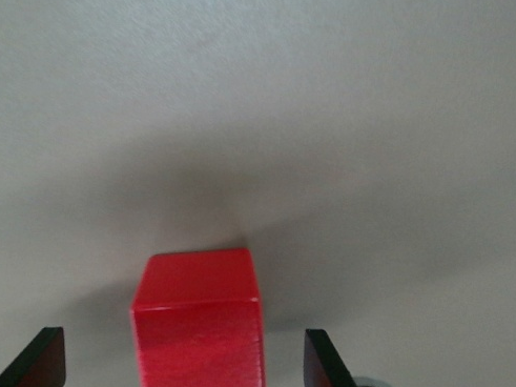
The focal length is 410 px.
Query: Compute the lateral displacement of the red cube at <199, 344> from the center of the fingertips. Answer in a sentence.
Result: My estimate is 0.6 centimeters right.
